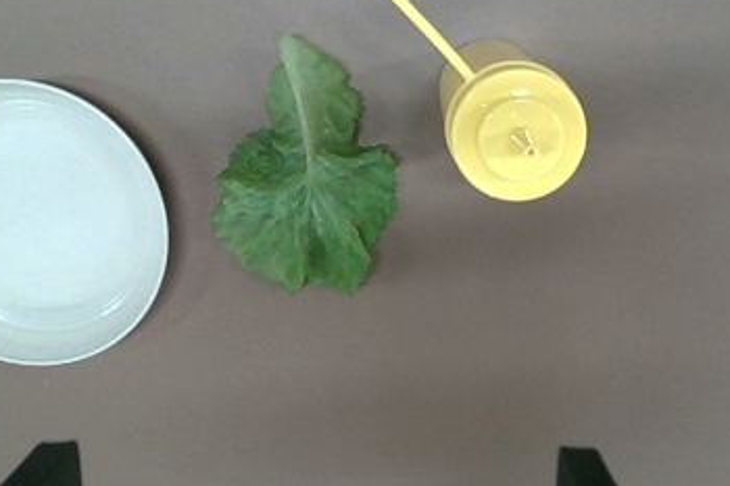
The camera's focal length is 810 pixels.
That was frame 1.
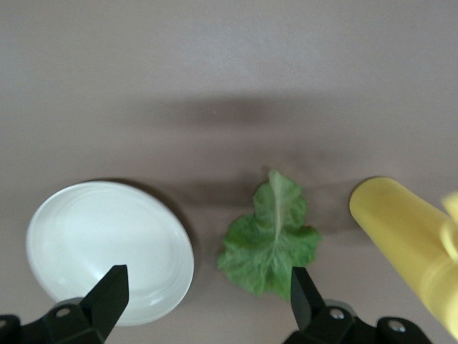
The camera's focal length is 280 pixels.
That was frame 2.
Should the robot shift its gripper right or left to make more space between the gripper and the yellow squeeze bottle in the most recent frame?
left
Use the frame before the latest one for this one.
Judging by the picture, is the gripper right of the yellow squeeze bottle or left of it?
left
